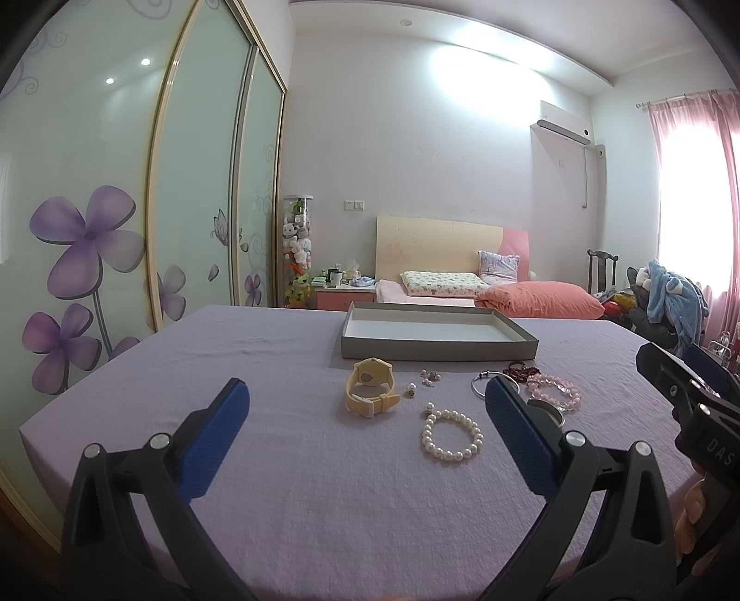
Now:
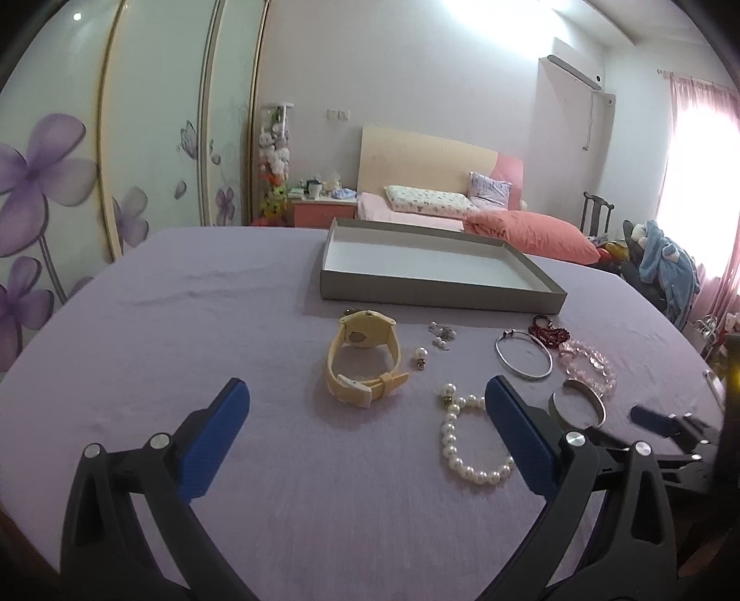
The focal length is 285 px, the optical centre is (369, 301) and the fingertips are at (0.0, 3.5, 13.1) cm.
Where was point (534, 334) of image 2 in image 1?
[507, 373]
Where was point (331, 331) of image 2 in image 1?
[348, 374]
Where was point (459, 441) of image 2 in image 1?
[435, 436]
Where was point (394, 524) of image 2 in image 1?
[385, 480]
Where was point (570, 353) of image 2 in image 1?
[535, 382]
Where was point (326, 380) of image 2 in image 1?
[344, 402]
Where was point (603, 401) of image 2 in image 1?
[565, 414]
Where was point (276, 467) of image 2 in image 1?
[309, 446]
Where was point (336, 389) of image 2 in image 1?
[351, 405]
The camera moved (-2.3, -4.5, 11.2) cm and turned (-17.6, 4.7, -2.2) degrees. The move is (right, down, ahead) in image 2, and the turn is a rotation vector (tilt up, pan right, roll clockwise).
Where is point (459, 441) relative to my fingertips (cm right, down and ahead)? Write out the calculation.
Same point in image 1: (435, 436)
Lens distortion: large, but it mostly cancels out here
Corrected for the turn = (435, 436) rotated by (17.6, -4.7, 2.2) degrees = (403, 340)
Parallax in y = 340 - 441 = -101 px
Pixels from centre = 340 - 301 = 39 px
Depth = (focal length * move down - pixels from centre * move ahead) / parallax = (285 * (-4.5) - 39 * 11.2) / (-101) = (-1282.5 - 436.8) / (-101) = -1719.3 / (-101) = 17.0 cm
Right of the camera: about 6.1 cm
Down from the camera: about 9.5 cm
Offset = (right, down, depth) - fingertips = (6.1, 9.5, 17.0) - (0.0, 3.5, 13.1) = (6.1, 6.0, 3.9) cm
Between the fingers? no
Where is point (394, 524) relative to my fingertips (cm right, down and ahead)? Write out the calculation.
Same point in image 1: (385, 480)
Lens distortion: too large to triangulate
Depth: about 12.1 cm
Right of the camera: about 1.4 cm
Down from the camera: about 12.3 cm
Offset = (right, down, depth) - fingertips = (1.4, 12.3, 12.1) - (0.0, 3.5, 13.1) = (1.4, 8.8, -1.0) cm
Between the fingers? no
